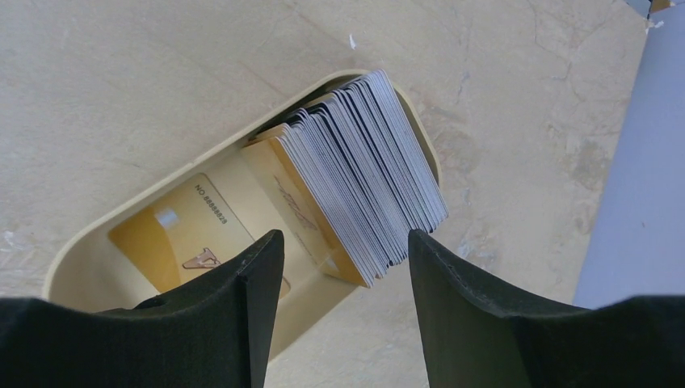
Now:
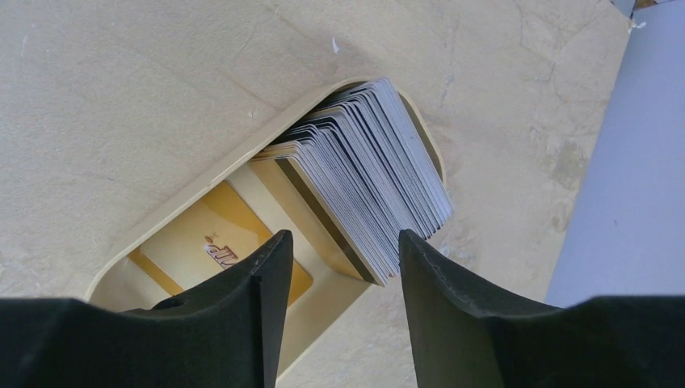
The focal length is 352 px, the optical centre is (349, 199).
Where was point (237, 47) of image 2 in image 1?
[259, 42]
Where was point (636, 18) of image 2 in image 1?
[653, 18]
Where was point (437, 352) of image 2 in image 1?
on the gripper
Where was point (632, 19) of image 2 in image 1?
[648, 19]
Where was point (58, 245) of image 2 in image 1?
[86, 228]
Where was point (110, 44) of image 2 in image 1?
[141, 37]
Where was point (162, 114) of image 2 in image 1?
[187, 104]
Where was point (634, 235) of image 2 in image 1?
[664, 236]
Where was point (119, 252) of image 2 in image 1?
moved
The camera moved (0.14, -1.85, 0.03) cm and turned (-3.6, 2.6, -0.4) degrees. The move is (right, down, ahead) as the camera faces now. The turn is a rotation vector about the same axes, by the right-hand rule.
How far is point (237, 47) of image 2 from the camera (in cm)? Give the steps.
Match in image 1: (259, 42)
Lens distortion: small
Corrected for the turn = (259, 42) rotated by (3.6, -2.6, 0.4) degrees = (240, 12)
Parallax in y = 12 - 47 = -35 px
Pixels from centre = 12 - 199 = -187 px
Depth = (focal length · move down - pixels from centre · move ahead) / parallax = (352 · (-1.85) - (-187) · 0.03) / (-35) = (-651.2 - (-5.61)) / (-35) = -645.59 / (-35) = 18.4 cm
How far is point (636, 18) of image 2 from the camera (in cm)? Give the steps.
Match in image 1: (653, 18)
Lens distortion: small
Corrected for the turn = (653, 18) rotated by (3.6, -2.6, 0.4) degrees = (637, -1)
Parallax in y = -1 - 18 = -19 px
Pixels from centre = -1 - 199 = -200 px
Depth = (focal length · move down - pixels from centre · move ahead) / parallax = (352 · (-1.85) - (-200) · 0.03) / (-19) = (-651.2 - (-6)) / (-19) = -645.2 / (-19) = 34.0 cm
